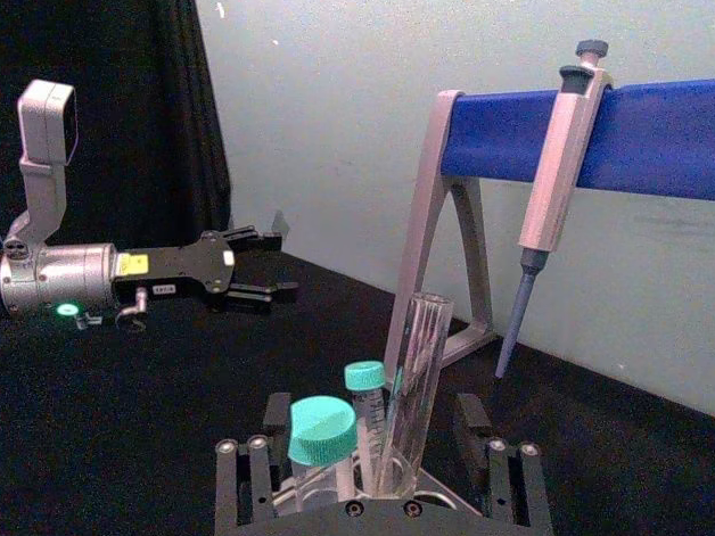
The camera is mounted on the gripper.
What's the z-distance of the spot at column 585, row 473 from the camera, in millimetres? 328 mm
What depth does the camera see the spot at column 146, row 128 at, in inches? 36.2 in
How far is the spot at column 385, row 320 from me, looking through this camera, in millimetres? 579 mm
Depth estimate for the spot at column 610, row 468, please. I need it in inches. 13.1 in
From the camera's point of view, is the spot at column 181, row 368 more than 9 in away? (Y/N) Y
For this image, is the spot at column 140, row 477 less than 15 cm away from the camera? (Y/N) N
